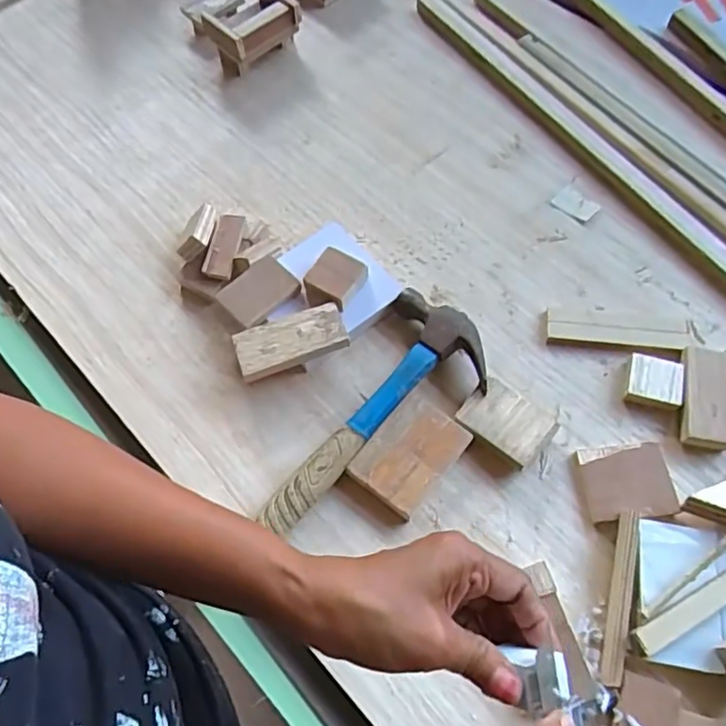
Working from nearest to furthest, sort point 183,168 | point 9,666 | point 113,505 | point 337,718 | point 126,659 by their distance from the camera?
1. point 9,666
2. point 126,659
3. point 113,505
4. point 337,718
5. point 183,168

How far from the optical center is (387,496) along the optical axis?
1.448 ft

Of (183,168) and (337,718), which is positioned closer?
(337,718)

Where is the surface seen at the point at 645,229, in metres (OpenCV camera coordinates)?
(0.267, -0.126, 0.566)

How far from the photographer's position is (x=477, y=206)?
589 mm

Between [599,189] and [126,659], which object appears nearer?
[126,659]

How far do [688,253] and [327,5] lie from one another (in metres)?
0.513

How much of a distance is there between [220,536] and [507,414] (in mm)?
264

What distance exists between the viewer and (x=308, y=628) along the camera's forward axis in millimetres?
267

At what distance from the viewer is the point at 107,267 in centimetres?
56.3

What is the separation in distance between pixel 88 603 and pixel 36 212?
18.03 inches

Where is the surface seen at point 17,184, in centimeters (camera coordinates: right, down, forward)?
(-34.9, -18.0, 60.4)

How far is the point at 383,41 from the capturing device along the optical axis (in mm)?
696

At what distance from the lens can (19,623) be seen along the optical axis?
0.179 m

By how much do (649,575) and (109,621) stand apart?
344mm

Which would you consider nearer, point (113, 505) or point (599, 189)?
point (113, 505)

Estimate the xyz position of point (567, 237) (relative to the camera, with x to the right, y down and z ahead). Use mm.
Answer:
(193, -118, 566)

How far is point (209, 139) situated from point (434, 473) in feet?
1.390

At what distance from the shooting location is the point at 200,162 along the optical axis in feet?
2.017

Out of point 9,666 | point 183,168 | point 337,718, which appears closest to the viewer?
point 9,666

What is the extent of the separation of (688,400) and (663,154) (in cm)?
27.7

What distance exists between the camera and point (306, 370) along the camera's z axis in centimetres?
50.6

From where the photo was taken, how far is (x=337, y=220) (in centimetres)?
57.7
